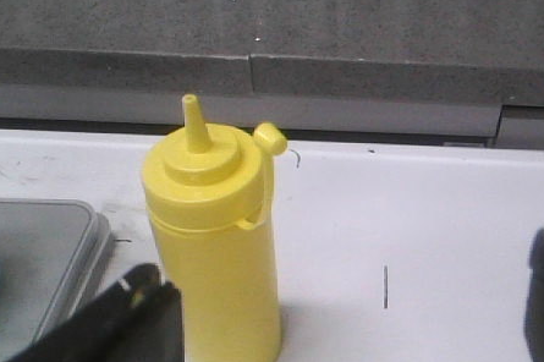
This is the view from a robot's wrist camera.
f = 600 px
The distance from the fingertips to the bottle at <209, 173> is 17.7cm.
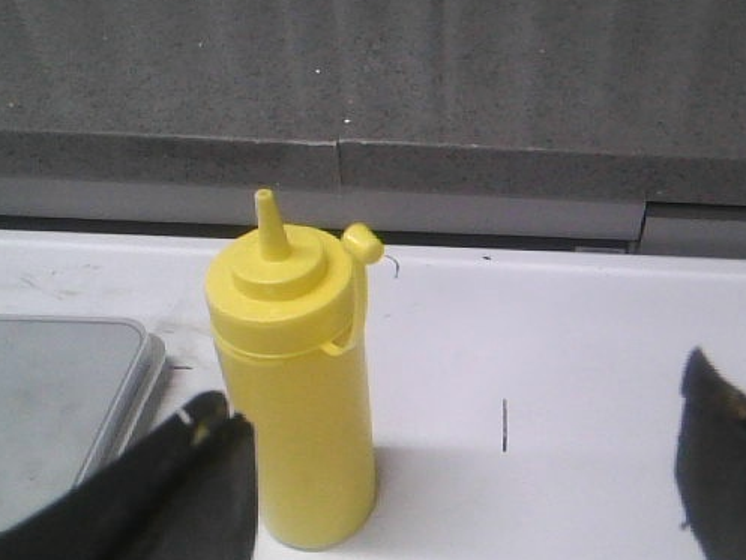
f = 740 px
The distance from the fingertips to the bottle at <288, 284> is 17.7cm.
